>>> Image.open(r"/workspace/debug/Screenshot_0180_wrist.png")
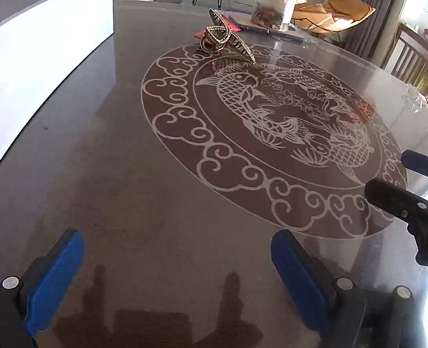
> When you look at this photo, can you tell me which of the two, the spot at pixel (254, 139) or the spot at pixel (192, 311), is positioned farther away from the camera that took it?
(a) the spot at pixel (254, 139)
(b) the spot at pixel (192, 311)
a
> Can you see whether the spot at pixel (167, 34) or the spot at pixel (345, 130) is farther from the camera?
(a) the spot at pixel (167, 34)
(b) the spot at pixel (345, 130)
a
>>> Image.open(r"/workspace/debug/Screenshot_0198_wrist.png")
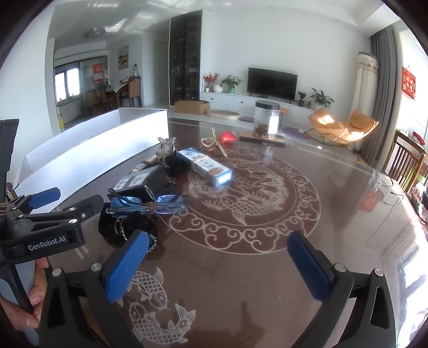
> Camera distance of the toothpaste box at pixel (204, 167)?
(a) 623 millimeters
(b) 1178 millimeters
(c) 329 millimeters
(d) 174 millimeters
c
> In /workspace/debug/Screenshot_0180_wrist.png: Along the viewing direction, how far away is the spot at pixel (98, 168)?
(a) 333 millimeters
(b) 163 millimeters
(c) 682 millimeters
b
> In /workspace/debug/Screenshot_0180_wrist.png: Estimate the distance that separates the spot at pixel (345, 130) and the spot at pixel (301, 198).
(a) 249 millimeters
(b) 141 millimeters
b
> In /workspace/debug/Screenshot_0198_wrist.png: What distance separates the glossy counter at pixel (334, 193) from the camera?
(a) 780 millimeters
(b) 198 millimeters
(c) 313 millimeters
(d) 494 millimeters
c
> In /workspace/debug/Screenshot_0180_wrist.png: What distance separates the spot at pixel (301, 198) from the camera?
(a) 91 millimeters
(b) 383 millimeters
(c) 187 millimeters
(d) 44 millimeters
c
